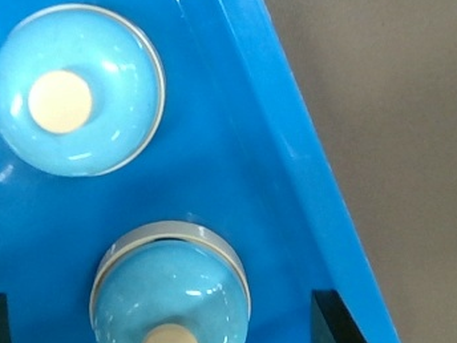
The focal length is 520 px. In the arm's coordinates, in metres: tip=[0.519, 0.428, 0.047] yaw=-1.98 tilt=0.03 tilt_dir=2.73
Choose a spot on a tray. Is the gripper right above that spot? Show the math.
Tray: at (270, 99)
Where the gripper would land: (162, 273)
Gap right in the picture: about 0.037 m
Gap up in the picture: about 0.062 m
Picture right, in the arm's axes = (cos(yaw), sin(yaw)) = (cos(-1.98), sin(-1.98)) = (-0.398, -0.917)
Picture up, in the arm's axes = (-sin(yaw), cos(yaw)) = (0.917, -0.398)
Move = gap right * picture right + gap up * picture up = 0.037 * (-0.398, -0.917) + 0.062 * (0.917, -0.398) = (0.042, -0.059) m
New position = tip + move = (0.519, 0.428) + (0.042, -0.059) = (0.561, 0.369) m
Distance to move = sqrt(0.042^2 + (-0.059)^2) = 0.072 m
Lined up (within 0.02 m)? 0.072 >= 0.02, so no
